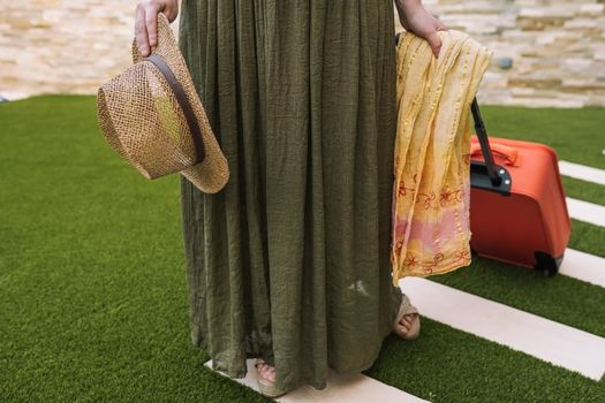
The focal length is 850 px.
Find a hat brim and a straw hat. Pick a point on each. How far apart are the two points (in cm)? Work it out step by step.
Hat brim: pixel (213, 153), depth ≈ 174.5 cm
Straw hat: pixel (161, 119), depth ≈ 168.4 cm
Offset across the image ≈ 11.6 cm
Depth offset = 174.5 - 168.4 = 6.1 cm
Straight-line distance = sqrt(offset across the image^2 + depth offset^2) = sqrt(11.6^2 + 6.1^2) = 13.1 cm
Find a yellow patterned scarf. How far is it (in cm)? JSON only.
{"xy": [435, 154], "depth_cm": 193.1}
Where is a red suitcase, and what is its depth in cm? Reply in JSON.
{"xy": [516, 202], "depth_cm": 231.6}
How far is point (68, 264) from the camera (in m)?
2.646
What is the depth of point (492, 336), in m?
2.270
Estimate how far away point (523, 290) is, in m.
2.494
